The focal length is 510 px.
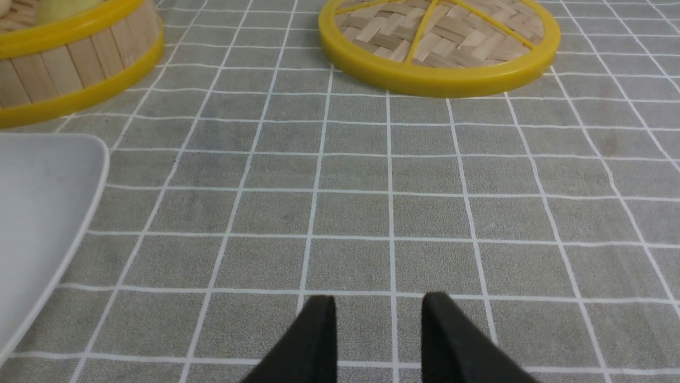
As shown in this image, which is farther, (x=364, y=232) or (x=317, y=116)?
(x=317, y=116)

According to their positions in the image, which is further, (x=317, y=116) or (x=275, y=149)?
(x=317, y=116)

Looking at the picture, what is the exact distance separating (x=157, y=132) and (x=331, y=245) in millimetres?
173

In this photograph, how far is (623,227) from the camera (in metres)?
0.297

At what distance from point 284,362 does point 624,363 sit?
21.1 cm

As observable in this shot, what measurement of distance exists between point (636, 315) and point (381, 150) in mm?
186

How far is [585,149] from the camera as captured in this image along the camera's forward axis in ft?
1.168

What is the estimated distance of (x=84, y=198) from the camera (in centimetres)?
30.1

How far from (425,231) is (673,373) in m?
0.139

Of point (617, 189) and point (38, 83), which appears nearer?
point (617, 189)

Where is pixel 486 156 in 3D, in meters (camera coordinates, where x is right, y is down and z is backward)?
(0.103, -0.024, -0.351)

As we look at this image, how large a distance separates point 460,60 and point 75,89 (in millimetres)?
301

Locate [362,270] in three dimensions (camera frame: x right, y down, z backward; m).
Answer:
(0.013, 0.043, -0.277)

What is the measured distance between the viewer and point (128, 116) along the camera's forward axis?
395mm

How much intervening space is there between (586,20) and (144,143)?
17.44 inches

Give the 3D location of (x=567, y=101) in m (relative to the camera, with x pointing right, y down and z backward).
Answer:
(0.183, -0.072, -0.403)

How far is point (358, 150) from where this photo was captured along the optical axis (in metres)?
0.360

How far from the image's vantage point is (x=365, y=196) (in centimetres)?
32.2

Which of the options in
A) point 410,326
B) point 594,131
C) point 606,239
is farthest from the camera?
point 594,131

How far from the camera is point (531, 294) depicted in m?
0.263

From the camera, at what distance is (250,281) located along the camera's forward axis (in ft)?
0.897

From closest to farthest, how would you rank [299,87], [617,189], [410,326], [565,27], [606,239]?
[410,326] → [606,239] → [617,189] → [299,87] → [565,27]

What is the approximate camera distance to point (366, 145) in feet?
1.192
